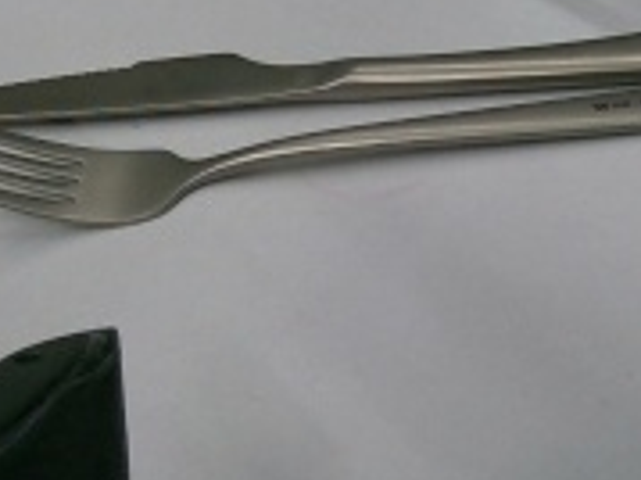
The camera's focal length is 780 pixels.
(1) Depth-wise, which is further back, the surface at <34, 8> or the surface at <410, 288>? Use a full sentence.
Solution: For the surface at <34, 8> versus the surface at <410, 288>, the deeper object is the surface at <34, 8>.
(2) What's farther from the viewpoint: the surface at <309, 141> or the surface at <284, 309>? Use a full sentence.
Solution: Of the surface at <309, 141> and the surface at <284, 309>, the one sitting further away is the surface at <309, 141>.
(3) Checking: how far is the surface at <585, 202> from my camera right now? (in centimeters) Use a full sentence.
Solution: The distance between the lens and the surface at <585, 202> is 16.1 centimetres.
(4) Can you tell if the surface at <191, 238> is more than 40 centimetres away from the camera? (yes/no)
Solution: no
